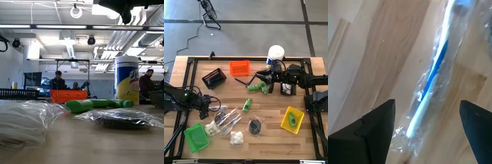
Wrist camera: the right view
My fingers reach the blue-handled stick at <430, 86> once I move 0.005 meters right, 0.004 meters up and 0.034 meters forward.
